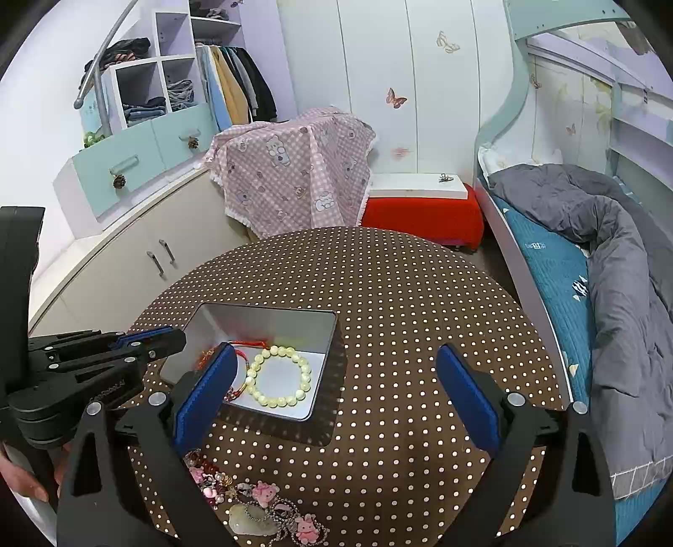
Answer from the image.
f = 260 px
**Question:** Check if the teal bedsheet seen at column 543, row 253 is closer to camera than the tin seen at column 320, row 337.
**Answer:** no

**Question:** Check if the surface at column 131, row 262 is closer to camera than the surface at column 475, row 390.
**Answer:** no

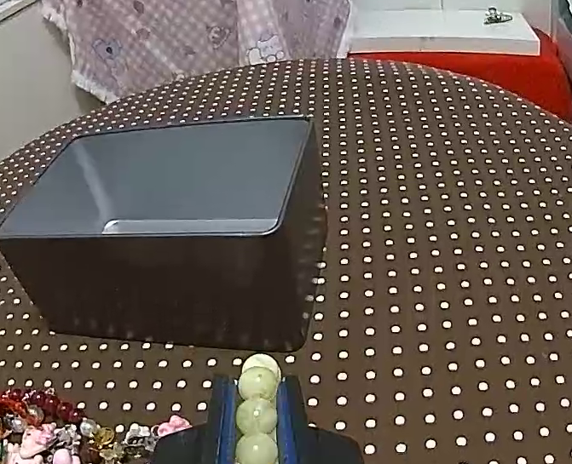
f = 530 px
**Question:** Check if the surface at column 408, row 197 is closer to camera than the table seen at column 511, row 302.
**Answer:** no

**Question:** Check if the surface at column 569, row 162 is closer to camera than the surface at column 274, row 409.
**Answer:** no

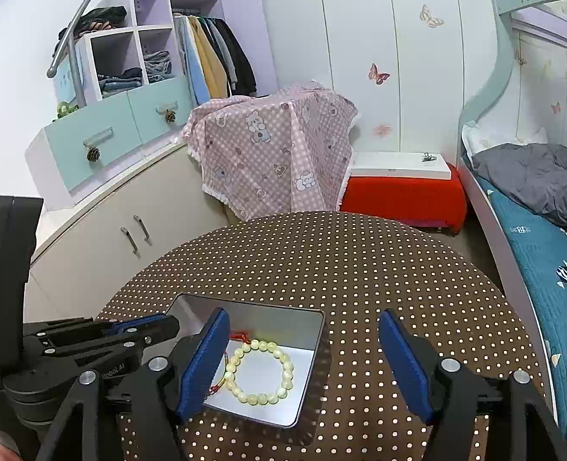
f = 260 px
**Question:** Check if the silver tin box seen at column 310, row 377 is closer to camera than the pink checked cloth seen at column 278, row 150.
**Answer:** yes

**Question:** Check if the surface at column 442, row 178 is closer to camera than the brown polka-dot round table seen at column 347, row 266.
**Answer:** no

